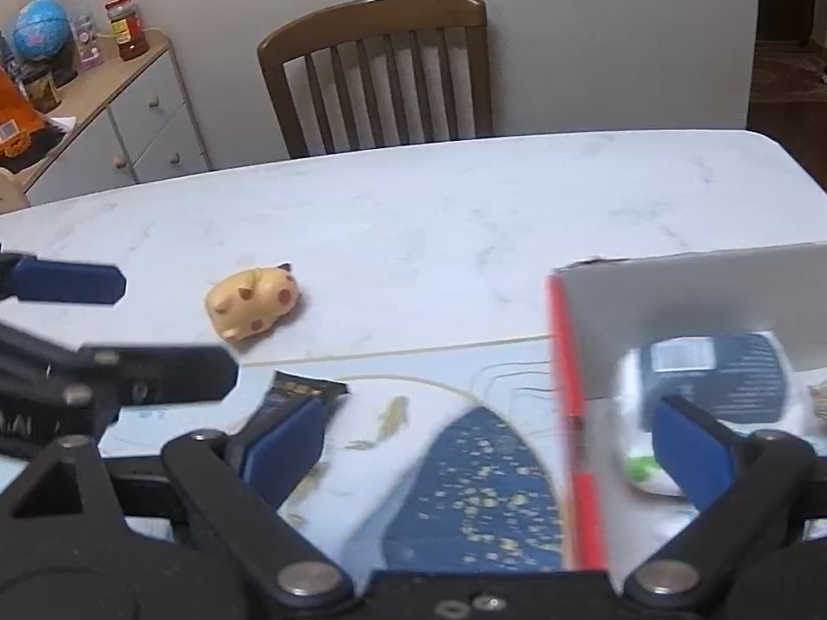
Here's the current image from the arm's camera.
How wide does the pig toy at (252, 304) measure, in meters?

0.052

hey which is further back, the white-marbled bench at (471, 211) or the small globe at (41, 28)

small globe

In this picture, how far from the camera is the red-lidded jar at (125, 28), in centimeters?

105.2

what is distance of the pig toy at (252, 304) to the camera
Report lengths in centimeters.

43.4

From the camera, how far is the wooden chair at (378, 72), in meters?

1.224

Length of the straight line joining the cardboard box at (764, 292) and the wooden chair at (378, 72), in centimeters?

106.3

